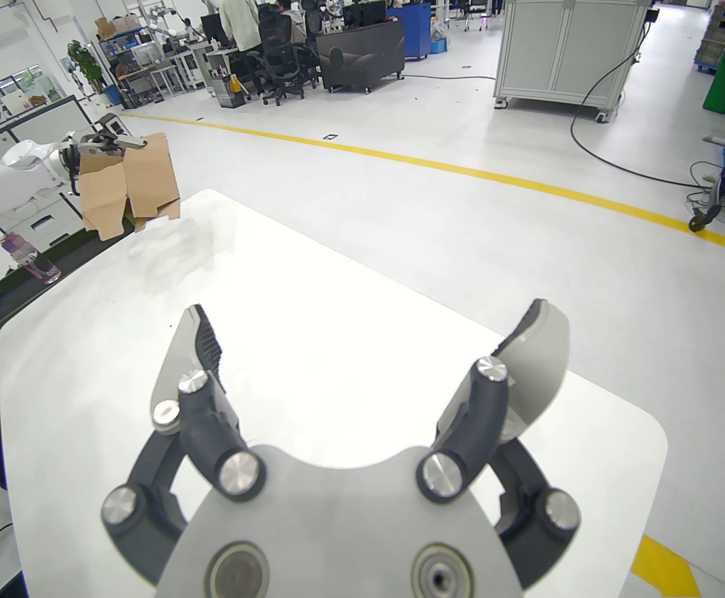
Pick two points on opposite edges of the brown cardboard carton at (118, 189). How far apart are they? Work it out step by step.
Actual span ≈ 17.0 cm
Endpoints: (80, 199), (174, 175)
Span in pixels = √((174 - 80)² + (199 - 175)²) = 97 px
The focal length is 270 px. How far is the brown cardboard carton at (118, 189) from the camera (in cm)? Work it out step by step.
Depth = focal length × actual span / span in pixels = 270 × 17.0 / 97 = 47.3 cm
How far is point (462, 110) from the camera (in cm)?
254.8
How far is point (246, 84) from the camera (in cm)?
272.5
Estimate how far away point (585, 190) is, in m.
1.50
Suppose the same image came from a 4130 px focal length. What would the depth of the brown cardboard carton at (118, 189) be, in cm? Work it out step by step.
Depth = focal length × actual span / span in pixels = 4130 × 17.0 / 97 = 723.8 cm
